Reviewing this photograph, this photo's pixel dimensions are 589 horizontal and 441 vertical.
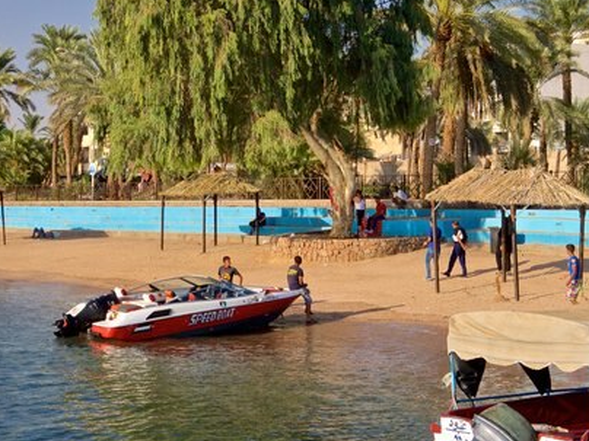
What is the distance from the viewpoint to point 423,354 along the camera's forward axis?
73.2 feet

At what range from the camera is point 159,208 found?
5520cm

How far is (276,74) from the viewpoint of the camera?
36513 millimetres

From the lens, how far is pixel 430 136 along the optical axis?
45.9 meters

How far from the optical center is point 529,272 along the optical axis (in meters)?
32.6

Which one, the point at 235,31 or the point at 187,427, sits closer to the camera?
the point at 187,427

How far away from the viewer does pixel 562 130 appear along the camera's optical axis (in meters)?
57.0

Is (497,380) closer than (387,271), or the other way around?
(497,380)

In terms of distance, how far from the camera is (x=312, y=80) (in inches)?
1467

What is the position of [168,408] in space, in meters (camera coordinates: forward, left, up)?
(18.12, 2.10, -3.12)

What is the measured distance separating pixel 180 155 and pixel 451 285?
36.3 ft

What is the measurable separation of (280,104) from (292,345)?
14.5m

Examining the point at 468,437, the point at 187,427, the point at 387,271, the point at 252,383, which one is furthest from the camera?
the point at 387,271

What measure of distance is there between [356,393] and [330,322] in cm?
881

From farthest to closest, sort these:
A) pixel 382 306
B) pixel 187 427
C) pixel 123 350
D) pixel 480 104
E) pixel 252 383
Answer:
pixel 480 104 → pixel 382 306 → pixel 123 350 → pixel 252 383 → pixel 187 427

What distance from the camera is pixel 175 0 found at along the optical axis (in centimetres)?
3497

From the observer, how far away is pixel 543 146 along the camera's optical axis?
2031 inches

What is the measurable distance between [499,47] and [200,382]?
26.8m

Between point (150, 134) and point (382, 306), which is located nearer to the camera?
point (382, 306)

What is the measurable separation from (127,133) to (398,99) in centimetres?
980

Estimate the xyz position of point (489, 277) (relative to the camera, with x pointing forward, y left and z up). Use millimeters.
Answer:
(32136, -5715, -1661)

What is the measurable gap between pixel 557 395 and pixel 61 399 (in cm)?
900

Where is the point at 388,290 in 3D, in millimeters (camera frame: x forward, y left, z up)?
(31370, -2697, -2002)
